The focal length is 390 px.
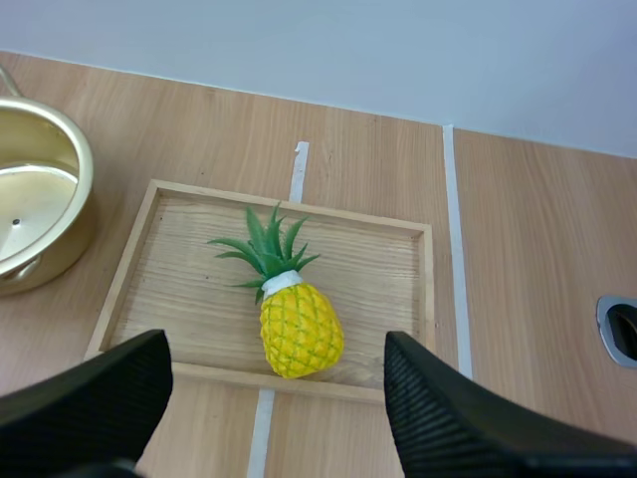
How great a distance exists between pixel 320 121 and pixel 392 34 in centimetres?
11.7

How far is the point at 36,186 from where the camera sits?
35.0 centimetres

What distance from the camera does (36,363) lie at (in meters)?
0.293

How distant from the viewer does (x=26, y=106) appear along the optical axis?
1.005 feet

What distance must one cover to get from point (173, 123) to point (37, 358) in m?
0.252

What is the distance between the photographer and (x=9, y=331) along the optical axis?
0.984ft

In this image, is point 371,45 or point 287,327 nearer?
point 287,327

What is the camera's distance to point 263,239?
297 millimetres

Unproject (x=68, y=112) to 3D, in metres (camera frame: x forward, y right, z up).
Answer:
(0.398, -0.264, 0.137)

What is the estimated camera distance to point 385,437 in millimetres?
301

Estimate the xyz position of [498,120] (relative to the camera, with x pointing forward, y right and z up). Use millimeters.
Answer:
(446, 206, 142)

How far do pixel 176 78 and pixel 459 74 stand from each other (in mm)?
310

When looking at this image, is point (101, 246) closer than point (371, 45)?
Yes

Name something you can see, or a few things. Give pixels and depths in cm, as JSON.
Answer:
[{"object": "tray", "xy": [180, 270], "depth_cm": 33.1}, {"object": "pineapple", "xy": [297, 325], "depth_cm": 26.5}]

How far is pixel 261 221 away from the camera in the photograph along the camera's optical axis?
36.1cm

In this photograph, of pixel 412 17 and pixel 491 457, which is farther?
pixel 412 17

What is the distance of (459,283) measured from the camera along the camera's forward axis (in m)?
0.369

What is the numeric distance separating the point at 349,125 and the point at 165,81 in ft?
0.704
